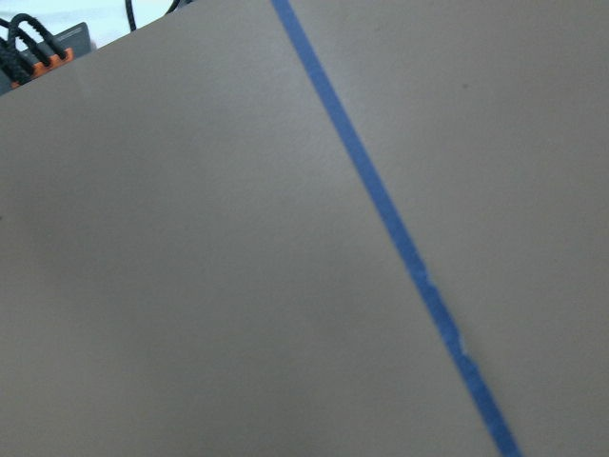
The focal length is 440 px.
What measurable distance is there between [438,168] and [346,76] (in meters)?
0.080

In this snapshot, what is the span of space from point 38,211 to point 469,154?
264mm

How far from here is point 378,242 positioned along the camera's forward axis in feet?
0.824

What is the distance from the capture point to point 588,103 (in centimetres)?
25.7

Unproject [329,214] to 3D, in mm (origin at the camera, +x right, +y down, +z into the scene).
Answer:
(14, -7, 257)

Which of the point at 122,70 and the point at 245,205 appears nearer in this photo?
the point at 245,205

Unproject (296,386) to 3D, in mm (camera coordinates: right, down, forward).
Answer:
(-5, 86, 239)

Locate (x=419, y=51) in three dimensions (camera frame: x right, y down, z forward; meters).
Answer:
(0.070, -0.108, 0.272)

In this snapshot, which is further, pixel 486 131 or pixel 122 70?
pixel 122 70

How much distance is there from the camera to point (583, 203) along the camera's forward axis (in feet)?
0.807

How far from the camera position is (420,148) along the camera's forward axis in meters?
0.260

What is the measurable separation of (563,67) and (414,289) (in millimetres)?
162

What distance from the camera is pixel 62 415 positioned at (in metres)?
0.246

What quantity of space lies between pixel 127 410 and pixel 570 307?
0.248m

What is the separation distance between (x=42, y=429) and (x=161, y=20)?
0.856ft

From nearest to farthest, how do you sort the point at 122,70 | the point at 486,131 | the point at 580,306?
the point at 580,306 < the point at 486,131 < the point at 122,70

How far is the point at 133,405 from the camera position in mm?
245

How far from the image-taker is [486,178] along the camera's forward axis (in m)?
0.253

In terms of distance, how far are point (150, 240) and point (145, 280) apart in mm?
24

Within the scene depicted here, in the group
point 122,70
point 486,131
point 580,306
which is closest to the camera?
point 580,306

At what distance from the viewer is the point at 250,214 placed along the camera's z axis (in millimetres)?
261

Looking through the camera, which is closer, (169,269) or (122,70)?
(169,269)

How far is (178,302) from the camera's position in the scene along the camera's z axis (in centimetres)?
25.4
